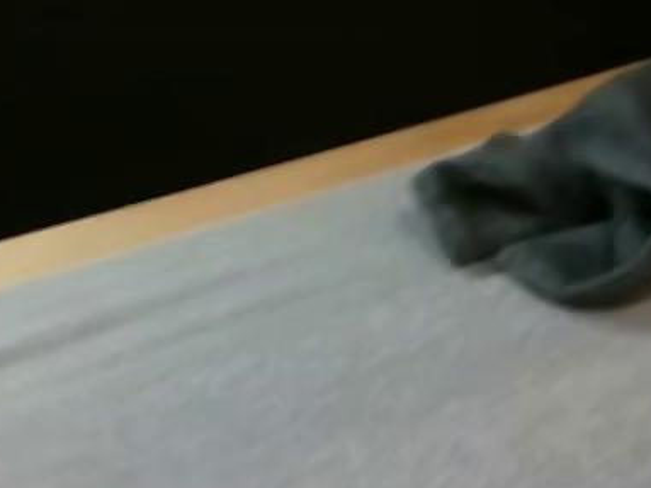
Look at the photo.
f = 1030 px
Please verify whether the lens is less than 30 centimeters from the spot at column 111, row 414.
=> No.
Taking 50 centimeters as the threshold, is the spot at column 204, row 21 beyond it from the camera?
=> Yes.
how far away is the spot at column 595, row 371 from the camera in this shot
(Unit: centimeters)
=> 56.3
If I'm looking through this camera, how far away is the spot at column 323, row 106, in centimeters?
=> 96.8
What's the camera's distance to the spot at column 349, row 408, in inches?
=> 21.9
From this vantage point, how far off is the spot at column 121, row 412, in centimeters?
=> 57.3
